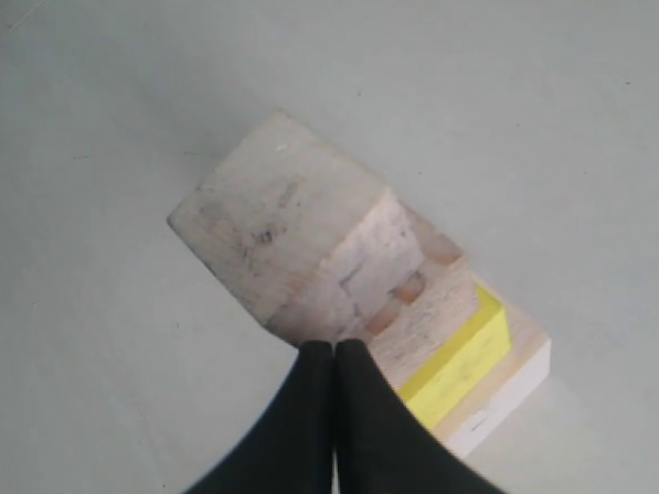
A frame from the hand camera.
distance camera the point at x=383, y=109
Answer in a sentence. The depth is 15.6 in.
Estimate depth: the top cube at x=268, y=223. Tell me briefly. Roughly 4.6 in.
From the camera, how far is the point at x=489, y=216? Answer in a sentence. The point at x=489, y=216 sits about 13.3 in away.
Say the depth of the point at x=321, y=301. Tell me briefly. About 4.6 in.
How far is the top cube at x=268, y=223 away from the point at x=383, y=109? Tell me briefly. About 11.8 in, straight-line.
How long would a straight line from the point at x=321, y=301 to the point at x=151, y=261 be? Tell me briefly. About 13.0 in.
